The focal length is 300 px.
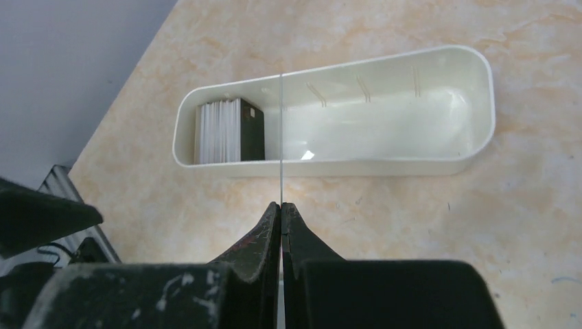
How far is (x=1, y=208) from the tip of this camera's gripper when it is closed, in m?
0.193

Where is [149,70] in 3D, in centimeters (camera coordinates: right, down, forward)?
(-26.3, -17.8, 54.9)

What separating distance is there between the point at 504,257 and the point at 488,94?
0.493ft

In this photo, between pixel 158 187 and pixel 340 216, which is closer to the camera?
pixel 340 216

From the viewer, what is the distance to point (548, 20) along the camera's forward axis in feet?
0.968

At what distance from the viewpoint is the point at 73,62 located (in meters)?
0.533

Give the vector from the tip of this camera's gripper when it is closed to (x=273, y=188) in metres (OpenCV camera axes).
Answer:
(-0.019, 0.008, 0.238)

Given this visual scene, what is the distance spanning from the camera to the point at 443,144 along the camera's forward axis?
311 millimetres

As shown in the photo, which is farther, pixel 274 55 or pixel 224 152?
pixel 274 55

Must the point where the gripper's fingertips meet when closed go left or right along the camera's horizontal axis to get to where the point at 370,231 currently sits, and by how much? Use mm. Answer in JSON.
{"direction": "right", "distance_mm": 91}

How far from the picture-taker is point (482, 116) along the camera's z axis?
0.273m

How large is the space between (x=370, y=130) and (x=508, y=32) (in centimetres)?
17.2

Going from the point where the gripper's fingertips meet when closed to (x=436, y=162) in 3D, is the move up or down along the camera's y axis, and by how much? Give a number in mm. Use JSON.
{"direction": "up", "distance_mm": 24}

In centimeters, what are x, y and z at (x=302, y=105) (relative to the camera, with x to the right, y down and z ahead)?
(1.5, -8.1, 39.0)

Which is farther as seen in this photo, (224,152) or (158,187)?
(158,187)

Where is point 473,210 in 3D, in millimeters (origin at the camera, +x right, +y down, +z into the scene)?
(178, 43, 288)

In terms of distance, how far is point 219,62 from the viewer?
0.475 metres

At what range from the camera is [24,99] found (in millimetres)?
514

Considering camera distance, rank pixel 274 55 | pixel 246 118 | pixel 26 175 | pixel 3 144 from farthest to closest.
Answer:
1. pixel 26 175
2. pixel 3 144
3. pixel 274 55
4. pixel 246 118

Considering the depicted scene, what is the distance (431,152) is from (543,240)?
0.404 feet

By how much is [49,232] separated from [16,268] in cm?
25.7

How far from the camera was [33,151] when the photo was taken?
0.568 m

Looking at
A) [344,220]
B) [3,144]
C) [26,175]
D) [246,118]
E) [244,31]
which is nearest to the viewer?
[344,220]

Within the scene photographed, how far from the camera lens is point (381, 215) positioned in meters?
0.323

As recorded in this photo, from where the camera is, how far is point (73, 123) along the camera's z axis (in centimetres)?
59.0

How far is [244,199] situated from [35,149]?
18.50 inches
